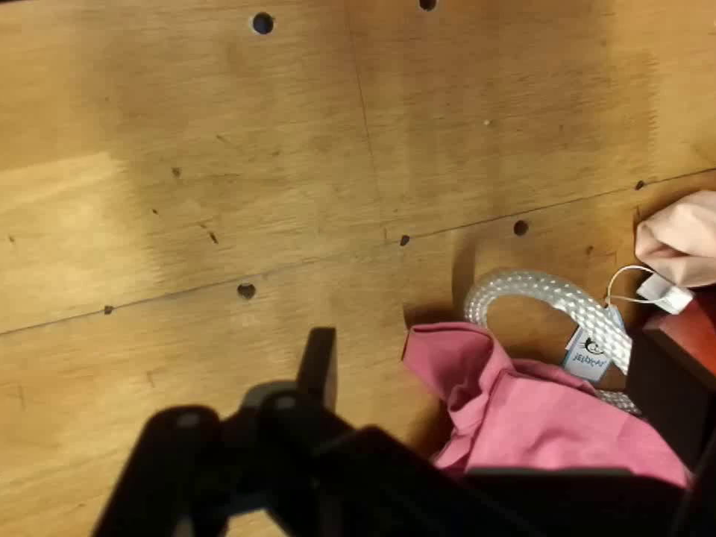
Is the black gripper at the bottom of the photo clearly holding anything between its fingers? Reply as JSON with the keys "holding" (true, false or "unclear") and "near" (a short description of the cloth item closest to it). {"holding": "unclear", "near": "pink cloth"}
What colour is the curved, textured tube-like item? It is white or silvery grey.
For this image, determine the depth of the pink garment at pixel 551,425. 31 centimetres.
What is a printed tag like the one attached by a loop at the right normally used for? It is normally used to show the brand or details of the product it is attached to.
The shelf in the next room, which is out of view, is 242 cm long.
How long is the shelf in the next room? The shelf in the next room is 242 cm long.
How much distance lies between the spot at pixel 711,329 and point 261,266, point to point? 25 centimetres.
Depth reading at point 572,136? 30 centimetres.
